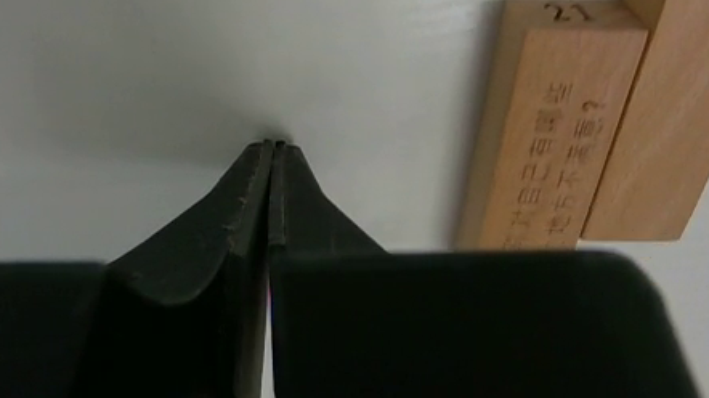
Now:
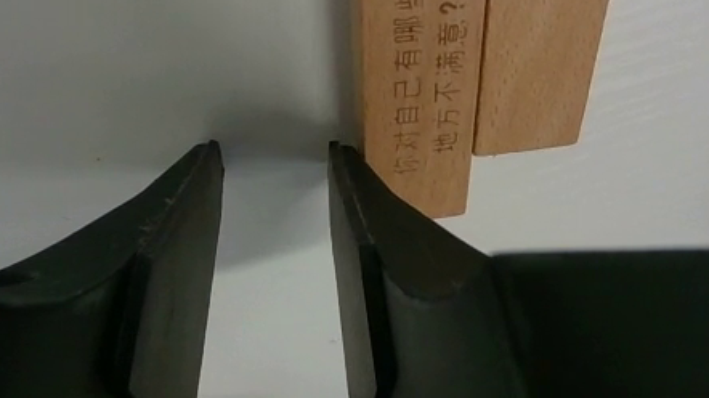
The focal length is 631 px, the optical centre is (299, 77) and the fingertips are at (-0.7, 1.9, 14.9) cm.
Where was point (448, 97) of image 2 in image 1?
[570, 184]
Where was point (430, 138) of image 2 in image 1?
[545, 219]
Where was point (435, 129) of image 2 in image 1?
[551, 211]
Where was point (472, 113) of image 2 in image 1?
[588, 201]
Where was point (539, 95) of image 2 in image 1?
[654, 193]
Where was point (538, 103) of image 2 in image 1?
[651, 200]
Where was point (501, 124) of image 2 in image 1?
[612, 214]
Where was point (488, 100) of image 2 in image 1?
[606, 191]
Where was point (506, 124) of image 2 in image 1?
[617, 215]
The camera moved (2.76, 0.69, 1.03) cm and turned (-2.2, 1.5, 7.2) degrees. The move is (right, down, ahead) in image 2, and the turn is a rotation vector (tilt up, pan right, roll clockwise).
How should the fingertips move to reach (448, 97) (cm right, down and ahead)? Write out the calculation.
Match in image 1: (570, 184)
Lens distortion: small
Corrected for the turn = (570, 184) rotated by (2.2, -1.5, -7.2) degrees = (559, 125)
Shift in x = 559 − 448 = 111 px
Pixels from centre = 559 − 299 = 260 px
Depth = (focal length × move right − pixels from centre × move ahead) ÷ shift = (631 × 2.76 − 260 × 1.03) ÷ 111 = (1741.56 − 267.8) ÷ 111 = 1473.76 ÷ 111 = 13.3 cm
Right of the camera = (x − centre x) × depth ÷ focal length = (448 − 299) × 13.3 ÷ 631 = 3.1 cm
Down from the camera = (y − centre y) × depth ÷ focal length = (97 − 77) × 13.3 ÷ 631 = 0.4 cm
From the fingertips = (right, down, depth) − fingertips = (3.1, 0.4, 13.3) − (-0.7, 1.9, 14.9) = (3.8, -1.5, -1.6) cm
Between the fingers? no
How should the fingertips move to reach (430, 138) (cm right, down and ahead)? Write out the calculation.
Match in image 1: (545, 219)
Lens distortion: small
Corrected for the turn = (545, 219) rotated by (2.2, -1.5, -7.2) degrees = (539, 162)
Shift in x = 539 − 430 = 109 px
Pixels from centre = 539 − 299 = 240 px
Depth = (focal length × move right − pixels from centre × move ahead) ÷ shift = (631 × 2.76 − 240 × 1.03) ÷ 109 = (1741.56 − 247.2) ÷ 109 = 1494.36 ÷ 109 = 13.7 cm
Right of the camera = (x − centre x) × depth ÷ focal length = (430 − 299) × 13.7 ÷ 631 = 2.8 cm
Down from the camera = (y − centre y) × depth ÷ focal length = (138 − 77) × 13.7 ÷ 631 = 1.3 cm
From the fingertips = (right, down, depth) − fingertips = (2.8, 1.3, 13.7) − (-0.7, 1.9, 14.9) = (3.5, -0.6, -1.2) cm
Between the fingers? maybe
